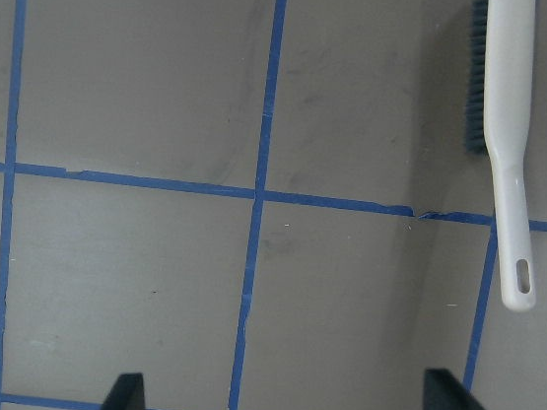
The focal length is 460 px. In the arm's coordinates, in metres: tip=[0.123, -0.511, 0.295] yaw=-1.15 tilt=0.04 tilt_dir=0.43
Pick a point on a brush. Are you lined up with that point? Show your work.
Brush: pixel (503, 23)
Going straight down, the gripper lands at: (260, 258)
Offset right in the image ≈ 0.206 m
Offset up in the image ≈ 0.207 m
Image right, in the arm's axes = (cos(yaw), sin(yaw)) = (cos(-1.15), sin(-1.15)) = (0.408, -0.913)
Image up, in the arm's axes = (-sin(yaw), cos(yaw)) = (0.913, 0.408)
Move = offset right × image right + offset up × image up = 0.206 × (0.408, -0.913) + 0.207 × (0.913, 0.408) = (0.273, -0.104) m
New position = tip + move = (0.123, -0.511) + (0.273, -0.104) = (0.396, -0.615) m
Length of the move = √(0.273² + (-0.104)²) = 0.292 m
Lined up (within 0.02 m)? 0.292 ≥ 0.02, so no
